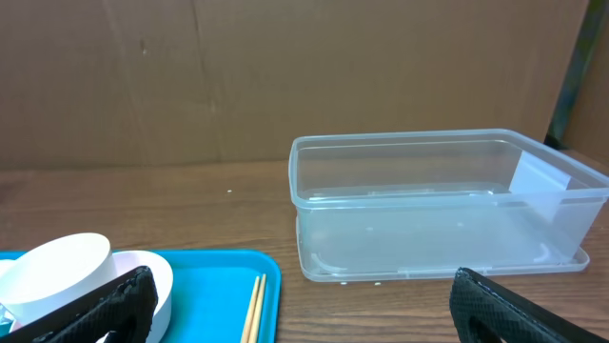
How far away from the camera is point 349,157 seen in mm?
446

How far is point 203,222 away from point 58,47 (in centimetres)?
41.4

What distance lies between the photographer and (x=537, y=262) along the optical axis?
0.332 m

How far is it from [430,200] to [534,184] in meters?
0.208

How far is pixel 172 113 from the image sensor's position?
0.593 meters

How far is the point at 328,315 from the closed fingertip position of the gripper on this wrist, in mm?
231

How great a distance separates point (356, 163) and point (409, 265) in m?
0.169

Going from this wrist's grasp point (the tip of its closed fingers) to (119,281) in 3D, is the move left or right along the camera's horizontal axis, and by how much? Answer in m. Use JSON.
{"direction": "left", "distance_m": 0.047}

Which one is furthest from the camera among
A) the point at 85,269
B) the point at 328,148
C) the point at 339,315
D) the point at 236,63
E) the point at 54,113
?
the point at 54,113

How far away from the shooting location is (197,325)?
0.954 feet

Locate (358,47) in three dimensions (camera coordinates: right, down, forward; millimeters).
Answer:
(100, -217, 543)

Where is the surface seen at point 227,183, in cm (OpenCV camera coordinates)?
(-13.4, 2.4, 56.0)

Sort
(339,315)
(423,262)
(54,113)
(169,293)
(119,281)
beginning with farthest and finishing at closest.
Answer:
(54,113) → (423,262) → (339,315) → (169,293) → (119,281)

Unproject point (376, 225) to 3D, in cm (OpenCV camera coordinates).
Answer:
(7.2, 5.3, 29.8)

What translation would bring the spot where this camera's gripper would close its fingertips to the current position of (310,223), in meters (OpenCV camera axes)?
(0.009, 0.016, 0.202)

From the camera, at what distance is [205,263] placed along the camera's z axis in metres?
0.361

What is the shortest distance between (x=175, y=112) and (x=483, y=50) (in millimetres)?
580

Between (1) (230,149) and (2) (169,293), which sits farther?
(1) (230,149)

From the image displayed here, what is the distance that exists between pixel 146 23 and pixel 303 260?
0.473 metres

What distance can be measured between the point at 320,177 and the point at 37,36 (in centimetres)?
54.3

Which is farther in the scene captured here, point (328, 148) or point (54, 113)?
point (54, 113)

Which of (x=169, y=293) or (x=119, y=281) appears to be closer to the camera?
(x=119, y=281)

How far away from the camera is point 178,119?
23.59 inches

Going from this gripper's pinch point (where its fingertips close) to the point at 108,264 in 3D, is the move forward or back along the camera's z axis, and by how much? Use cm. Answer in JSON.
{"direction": "forward", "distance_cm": 15.3}

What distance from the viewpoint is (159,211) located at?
0.482 meters

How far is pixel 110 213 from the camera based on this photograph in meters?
0.482

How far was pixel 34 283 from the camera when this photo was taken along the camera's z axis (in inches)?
9.13
